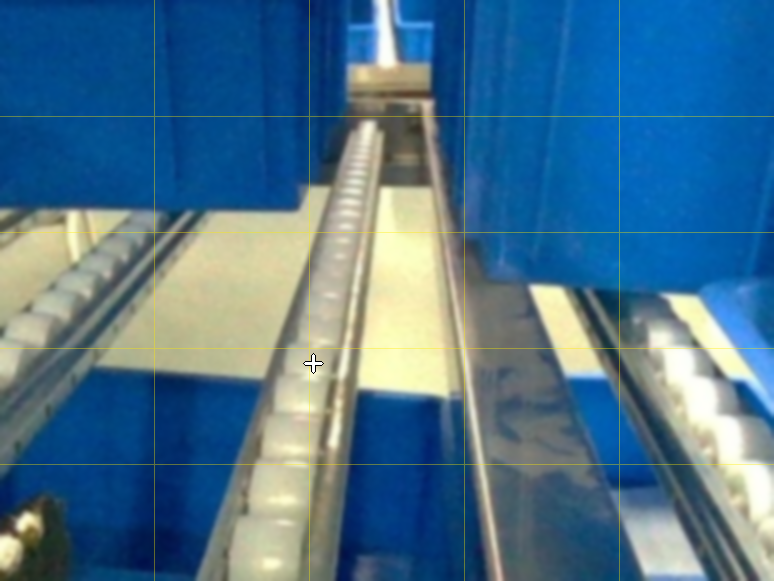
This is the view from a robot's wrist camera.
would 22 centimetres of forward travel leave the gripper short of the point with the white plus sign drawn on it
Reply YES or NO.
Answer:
YES.
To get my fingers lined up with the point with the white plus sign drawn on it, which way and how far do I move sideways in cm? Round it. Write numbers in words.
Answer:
Four centimetres to the left.
